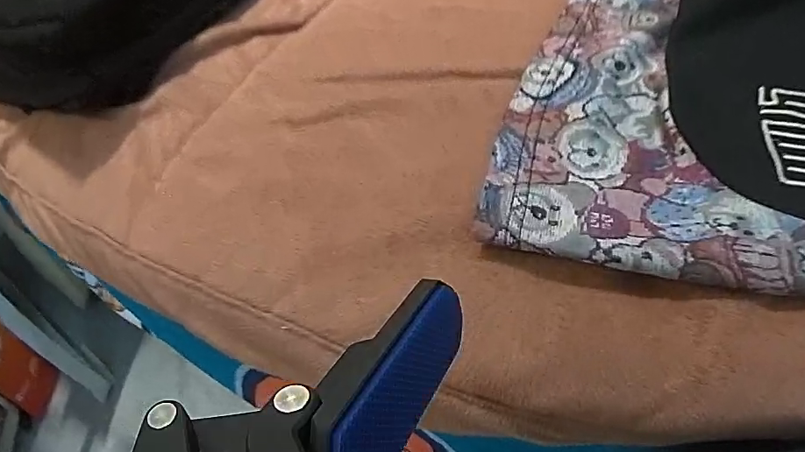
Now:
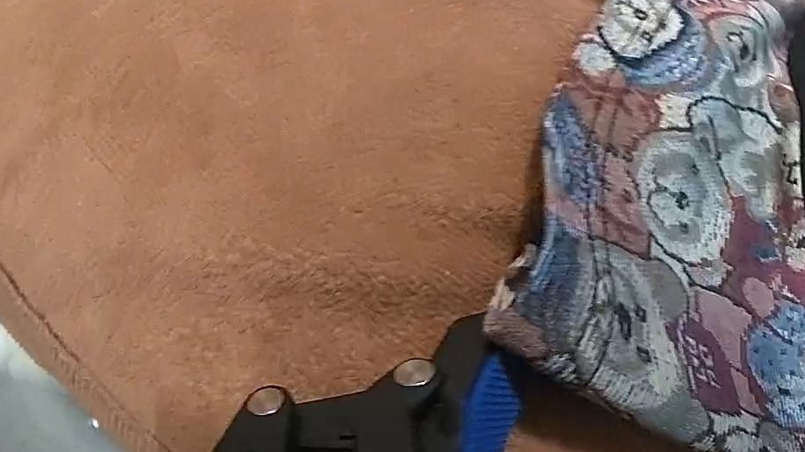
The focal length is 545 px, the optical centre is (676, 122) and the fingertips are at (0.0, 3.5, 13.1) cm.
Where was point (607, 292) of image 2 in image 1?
[521, 201]
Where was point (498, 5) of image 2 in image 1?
[467, 101]
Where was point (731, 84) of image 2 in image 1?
[613, 86]
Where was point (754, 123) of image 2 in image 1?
[638, 101]
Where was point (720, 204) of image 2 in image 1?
[619, 147]
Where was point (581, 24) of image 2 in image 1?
[512, 91]
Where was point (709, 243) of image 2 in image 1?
[614, 167]
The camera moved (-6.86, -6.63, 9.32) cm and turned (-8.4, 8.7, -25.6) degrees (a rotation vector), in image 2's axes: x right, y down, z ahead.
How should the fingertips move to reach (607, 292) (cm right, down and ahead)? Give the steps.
Match in image 1: (521, 201)
Lens distortion: small
Corrected for the turn = (521, 201) rotated by (8.4, -8.7, 25.6) degrees = (427, 27)
Shift in y = 27 - 292 = -265 px
Pixels from centre = 27 - 122 = -95 px
Depth = (focal length * move down - pixels from centre * move ahead) / shift = (545 * (-6.63) - (-95) * 9.32) / (-265) = (-3613.35 - (-885.4)) / (-265) = -2727.95 / (-265) = 10.3 cm
Right of the camera = (x - centre x) * depth / focal length = (607 - 676) * 10.3 / 545 = -1.3 cm
Down from the camera = (y - centre y) * depth / focal length = (292 - 122) * 10.3 / 545 = 3.2 cm
From the fingertips = (right, down, depth) - fingertips = (-1.3, 3.2, 10.3) - (0.0, 3.5, 13.1) = (-1.3, -0.3, -2.8) cm
Between the fingers? maybe
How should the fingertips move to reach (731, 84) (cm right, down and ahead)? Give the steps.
Match in image 1: (613, 86)
Lens distortion: small
Corrected for the turn = (613, 86) rotated by (8.4, -8.7, 25.6) degrees = (568, -39)
Shift in x = 568 - 731 = -163 px
Pixels from centre = 568 - 676 = -108 px
Depth = (focal length * move right - pixels from centre * move ahead) / shift = (545 * (-6.86) - (-108) * 9.32) / (-163) = (-3738.7 - (-1006.56)) / (-163) = -2732.14 / (-163) = 16.8 cm
Right of the camera = (x - centre x) * depth / focal length = (731 - 676) * 16.8 / 545 = 1.7 cm
Down from the camera = (y - centre y) * depth / focal length = (84 - 122) * 16.8 / 545 = -1.2 cm
From the fingertips = (right, down, depth) - fingertips = (1.7, -1.2, 16.8) - (0.0, 3.5, 13.1) = (1.7, -4.7, 3.7) cm
Between the fingers? no
